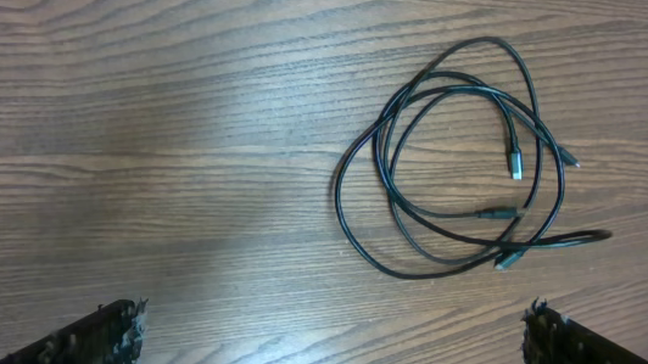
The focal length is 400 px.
coil in frame ... yep
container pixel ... not found
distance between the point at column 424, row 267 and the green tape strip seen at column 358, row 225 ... not in this picture
